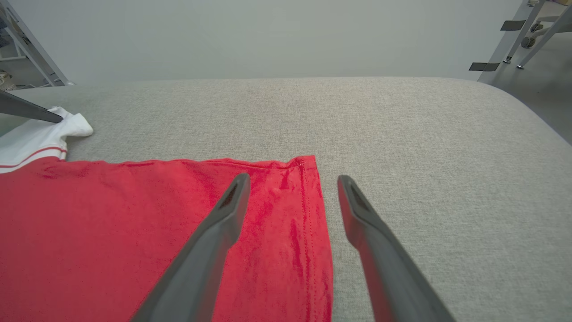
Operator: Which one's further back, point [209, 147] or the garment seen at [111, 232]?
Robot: point [209, 147]
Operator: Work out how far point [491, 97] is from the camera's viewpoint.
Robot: 299 millimetres
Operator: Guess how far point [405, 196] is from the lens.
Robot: 185 millimetres
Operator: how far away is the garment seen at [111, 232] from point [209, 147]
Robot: 111 millimetres
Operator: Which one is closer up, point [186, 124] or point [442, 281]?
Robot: point [442, 281]
